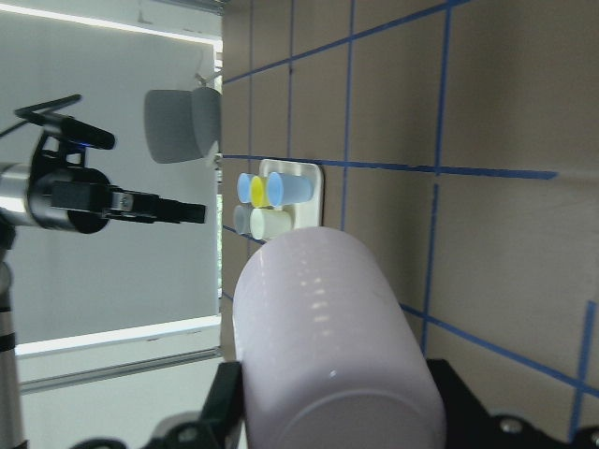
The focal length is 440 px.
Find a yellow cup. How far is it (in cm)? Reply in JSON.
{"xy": [258, 196], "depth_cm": 105.2}
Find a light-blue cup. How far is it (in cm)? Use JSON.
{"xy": [285, 189], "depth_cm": 94.1}
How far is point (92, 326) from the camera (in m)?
2.237
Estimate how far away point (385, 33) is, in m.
0.756
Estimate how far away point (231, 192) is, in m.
1.416
